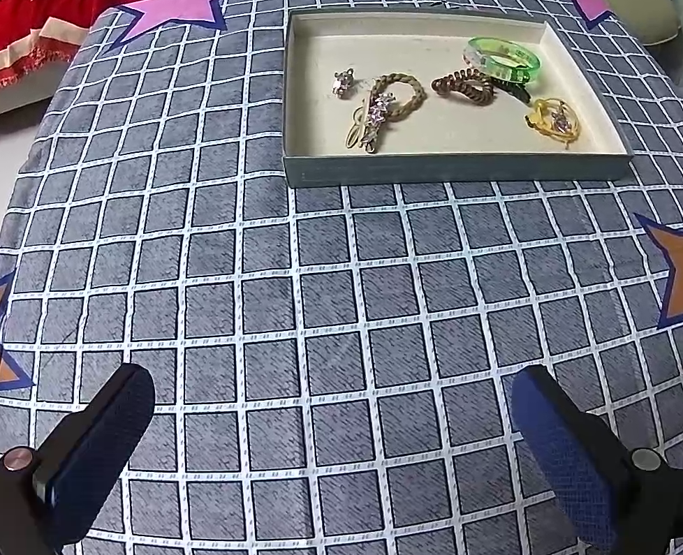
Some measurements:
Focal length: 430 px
depth to the surface at (443, 73) (centimetres) = 37.0
d(the surface at (38, 52), the surface at (332, 193)) (centimetres) = 99.2
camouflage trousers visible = No
